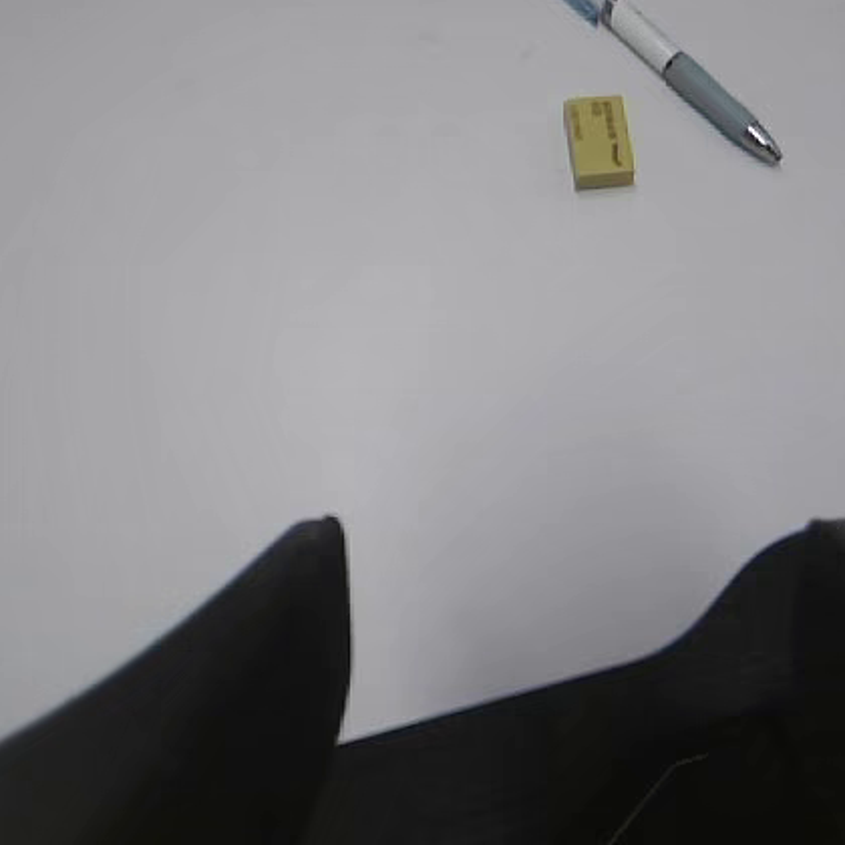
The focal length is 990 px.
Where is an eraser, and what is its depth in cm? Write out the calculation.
Location: (598, 143)
Endpoints: (594, 97), (605, 189)
Size in the image = √((605 − 594)² + (189 − 97)²) = 93 px
Actual size ≈ 3.4 cm
Depth = focal length × actual size ÷ size in the image = 990 × 3.4 ÷ 93 = 36.2 cm
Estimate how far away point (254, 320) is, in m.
0.335
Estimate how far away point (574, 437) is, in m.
0.326
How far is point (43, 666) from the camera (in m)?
0.293
